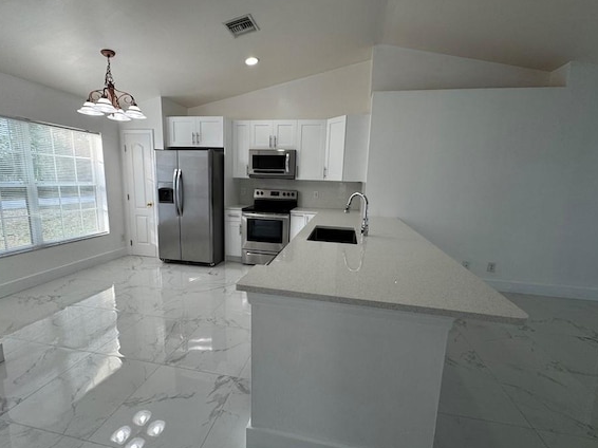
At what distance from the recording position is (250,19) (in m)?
2.60

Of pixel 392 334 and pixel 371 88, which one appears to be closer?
pixel 392 334

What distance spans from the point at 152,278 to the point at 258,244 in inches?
58.9

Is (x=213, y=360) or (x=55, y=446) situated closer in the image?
(x=55, y=446)

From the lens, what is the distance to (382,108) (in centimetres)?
332

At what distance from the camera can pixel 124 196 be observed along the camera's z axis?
4.42 meters

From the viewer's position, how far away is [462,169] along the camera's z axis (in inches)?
130

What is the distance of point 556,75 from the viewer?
10.5ft

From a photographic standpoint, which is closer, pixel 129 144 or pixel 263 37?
pixel 263 37

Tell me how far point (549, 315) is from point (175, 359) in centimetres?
361

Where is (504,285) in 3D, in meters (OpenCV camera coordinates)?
(2.48, 0.75, 3.45)

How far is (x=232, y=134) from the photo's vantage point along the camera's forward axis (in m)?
4.26

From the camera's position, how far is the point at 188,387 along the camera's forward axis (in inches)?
70.0

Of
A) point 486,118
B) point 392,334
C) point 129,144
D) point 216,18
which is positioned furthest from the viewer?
point 129,144

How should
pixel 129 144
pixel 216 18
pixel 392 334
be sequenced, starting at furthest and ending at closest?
pixel 129 144 > pixel 216 18 > pixel 392 334

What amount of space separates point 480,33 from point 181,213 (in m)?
4.12

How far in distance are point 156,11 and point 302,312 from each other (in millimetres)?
2689

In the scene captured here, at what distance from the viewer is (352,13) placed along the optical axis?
2.70m

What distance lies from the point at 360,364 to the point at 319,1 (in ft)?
9.40

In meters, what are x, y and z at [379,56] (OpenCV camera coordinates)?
(0.97, -2.03, 3.42)

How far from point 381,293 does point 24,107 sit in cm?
423

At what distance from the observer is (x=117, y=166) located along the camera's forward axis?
430cm

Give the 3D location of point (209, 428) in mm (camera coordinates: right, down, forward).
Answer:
(-489, 1113, 1496)
